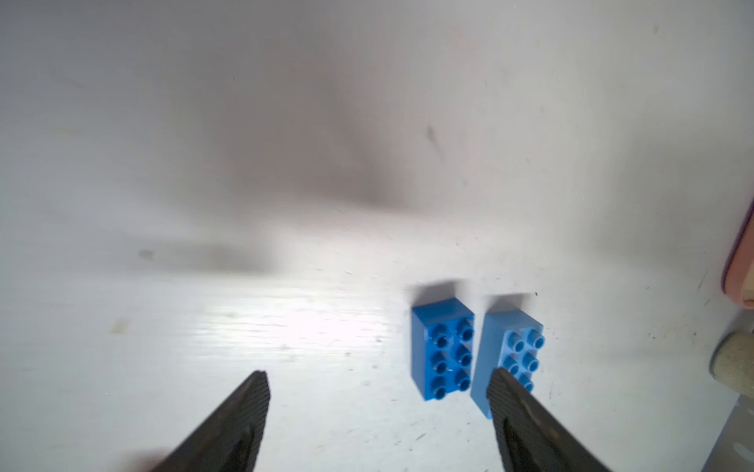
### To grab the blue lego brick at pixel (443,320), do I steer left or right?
right

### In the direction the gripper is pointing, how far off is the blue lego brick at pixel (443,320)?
0.046 m

